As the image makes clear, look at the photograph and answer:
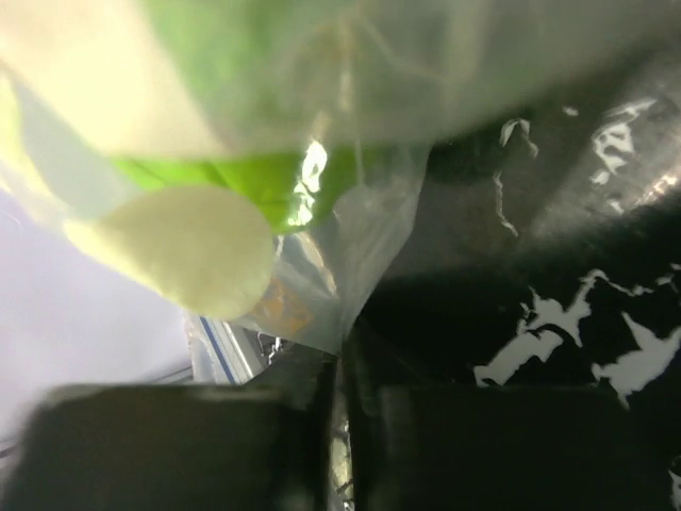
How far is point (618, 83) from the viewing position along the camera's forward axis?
0.206 ft

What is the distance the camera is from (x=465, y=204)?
94 millimetres

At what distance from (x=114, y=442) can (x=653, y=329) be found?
0.077 metres

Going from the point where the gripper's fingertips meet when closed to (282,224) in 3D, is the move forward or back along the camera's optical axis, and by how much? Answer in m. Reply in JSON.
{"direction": "back", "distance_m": 0.053}

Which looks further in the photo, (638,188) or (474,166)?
(474,166)

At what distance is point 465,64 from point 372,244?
4.9 centimetres

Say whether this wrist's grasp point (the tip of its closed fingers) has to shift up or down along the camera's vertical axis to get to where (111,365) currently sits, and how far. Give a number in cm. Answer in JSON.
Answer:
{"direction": "down", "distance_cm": 10.4}

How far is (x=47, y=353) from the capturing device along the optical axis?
0.412 metres

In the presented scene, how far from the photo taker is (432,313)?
113 millimetres

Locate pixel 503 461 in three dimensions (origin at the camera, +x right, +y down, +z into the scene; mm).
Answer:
(12, 15, 31)

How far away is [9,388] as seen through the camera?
0.415 metres

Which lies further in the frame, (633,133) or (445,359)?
(445,359)

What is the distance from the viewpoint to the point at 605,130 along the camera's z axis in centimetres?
6.6

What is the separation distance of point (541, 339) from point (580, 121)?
4.3cm

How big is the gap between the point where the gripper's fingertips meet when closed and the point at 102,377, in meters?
0.459

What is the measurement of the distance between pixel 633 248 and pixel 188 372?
58.9 centimetres

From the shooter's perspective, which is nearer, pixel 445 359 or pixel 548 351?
pixel 548 351

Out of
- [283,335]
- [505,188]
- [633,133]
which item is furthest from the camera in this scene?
[283,335]

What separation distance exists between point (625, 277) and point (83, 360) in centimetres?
51.4

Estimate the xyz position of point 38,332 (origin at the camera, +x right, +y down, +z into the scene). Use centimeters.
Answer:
(-28.6, 6.8, 38.5)

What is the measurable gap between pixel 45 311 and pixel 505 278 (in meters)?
0.417

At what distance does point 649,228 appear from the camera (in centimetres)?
6.4

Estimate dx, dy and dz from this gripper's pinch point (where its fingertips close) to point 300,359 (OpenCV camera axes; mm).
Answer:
(-8, 3, -53)

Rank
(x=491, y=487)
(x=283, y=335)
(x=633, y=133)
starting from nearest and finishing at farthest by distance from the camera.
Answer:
(x=491, y=487) < (x=633, y=133) < (x=283, y=335)

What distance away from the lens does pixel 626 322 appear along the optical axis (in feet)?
0.233

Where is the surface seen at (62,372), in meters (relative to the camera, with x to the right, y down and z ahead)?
(-0.303, 0.120, 0.442)

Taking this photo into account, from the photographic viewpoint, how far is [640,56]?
0.196ft
